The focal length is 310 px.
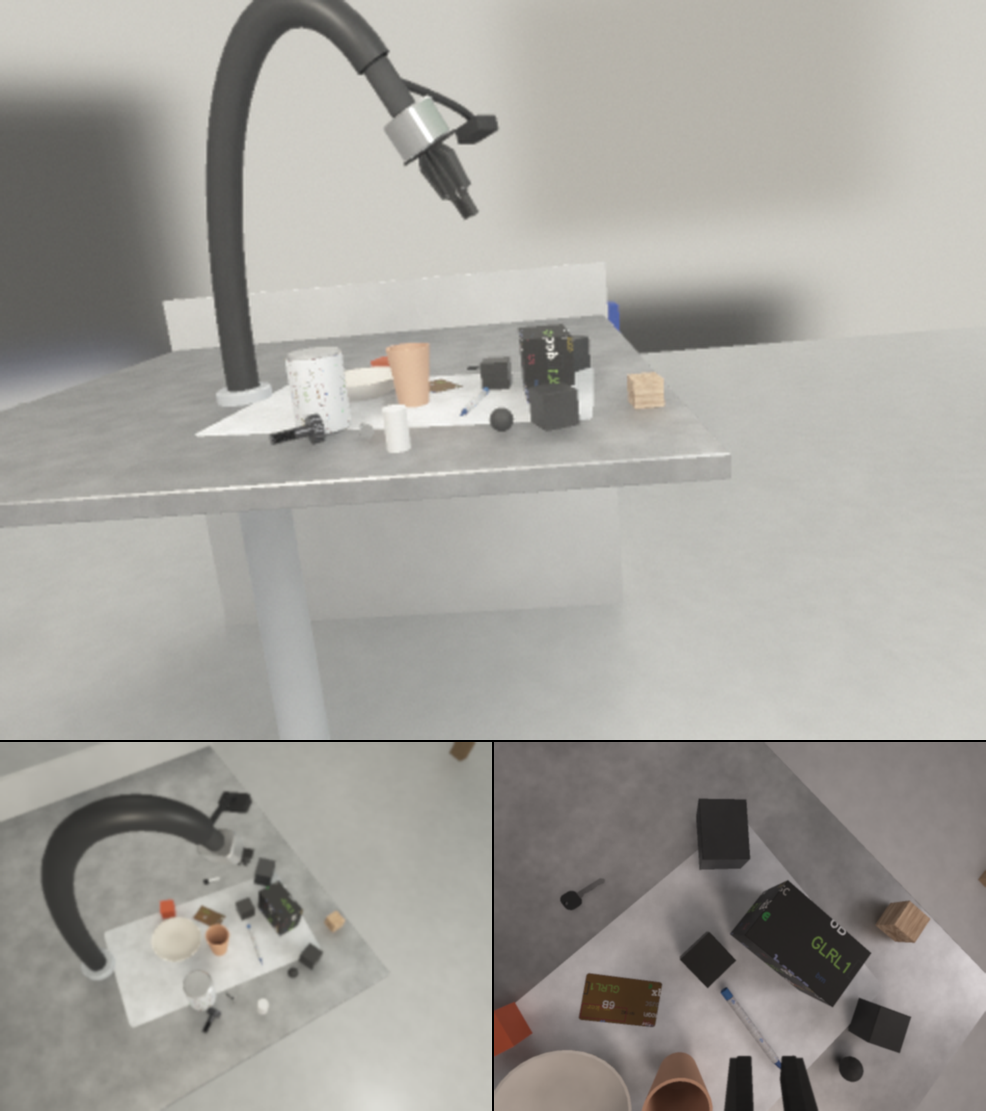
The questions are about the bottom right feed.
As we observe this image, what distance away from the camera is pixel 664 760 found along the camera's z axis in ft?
1.244

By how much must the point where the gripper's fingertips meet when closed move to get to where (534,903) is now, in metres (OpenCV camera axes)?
(-0.241, -0.081, 0.230)

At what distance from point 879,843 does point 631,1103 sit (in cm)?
141.0

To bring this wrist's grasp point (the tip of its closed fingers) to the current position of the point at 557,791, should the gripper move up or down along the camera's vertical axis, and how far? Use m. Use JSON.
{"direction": "up", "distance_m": 0.208}

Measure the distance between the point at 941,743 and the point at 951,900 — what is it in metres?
0.746

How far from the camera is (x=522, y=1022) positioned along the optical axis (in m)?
0.339

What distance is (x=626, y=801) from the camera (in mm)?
370

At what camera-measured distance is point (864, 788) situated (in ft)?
4.567

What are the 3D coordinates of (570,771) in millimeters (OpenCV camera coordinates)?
(-195, -178, 359)

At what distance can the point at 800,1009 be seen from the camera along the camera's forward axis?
16.06 inches

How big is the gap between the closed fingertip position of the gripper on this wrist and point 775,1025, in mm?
292

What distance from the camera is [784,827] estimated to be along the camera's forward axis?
407 mm

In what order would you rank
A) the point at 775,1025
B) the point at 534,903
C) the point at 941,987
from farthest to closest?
the point at 941,987 > the point at 775,1025 > the point at 534,903

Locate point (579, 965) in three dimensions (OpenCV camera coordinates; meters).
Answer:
(-0.184, 0.045, 0.358)

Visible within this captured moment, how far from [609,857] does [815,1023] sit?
0.331 m

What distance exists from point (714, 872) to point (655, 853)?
2.95 inches

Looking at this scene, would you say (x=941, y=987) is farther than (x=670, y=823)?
Yes

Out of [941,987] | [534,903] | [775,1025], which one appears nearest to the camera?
[534,903]

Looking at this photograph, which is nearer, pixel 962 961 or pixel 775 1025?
pixel 775 1025

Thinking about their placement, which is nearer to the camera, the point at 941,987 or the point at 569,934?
the point at 569,934

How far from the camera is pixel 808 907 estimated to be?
1.023 feet

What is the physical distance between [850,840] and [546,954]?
0.404m

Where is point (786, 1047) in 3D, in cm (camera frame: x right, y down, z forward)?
(6.0, 15.8, 40.3)

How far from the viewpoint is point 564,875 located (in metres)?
0.356

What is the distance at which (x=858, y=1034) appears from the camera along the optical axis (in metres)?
0.397

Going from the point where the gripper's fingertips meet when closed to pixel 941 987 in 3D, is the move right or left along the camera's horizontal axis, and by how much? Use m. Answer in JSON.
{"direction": "right", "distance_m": 0.281}

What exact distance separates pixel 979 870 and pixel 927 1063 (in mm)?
1459
